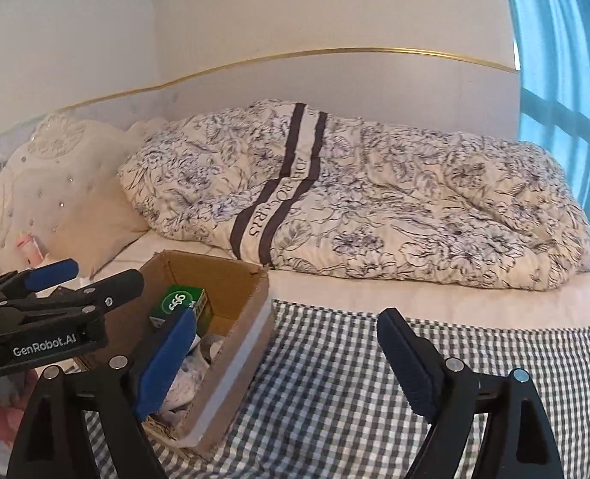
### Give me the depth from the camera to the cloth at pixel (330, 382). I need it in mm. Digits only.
366

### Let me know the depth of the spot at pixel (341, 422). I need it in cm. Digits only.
30.4

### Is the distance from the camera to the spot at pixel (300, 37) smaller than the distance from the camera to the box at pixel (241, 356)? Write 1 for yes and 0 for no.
0

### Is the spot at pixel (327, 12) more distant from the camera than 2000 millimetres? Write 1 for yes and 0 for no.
0

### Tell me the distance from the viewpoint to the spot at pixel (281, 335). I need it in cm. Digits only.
46.0

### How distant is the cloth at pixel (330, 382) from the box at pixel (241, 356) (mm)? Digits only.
155

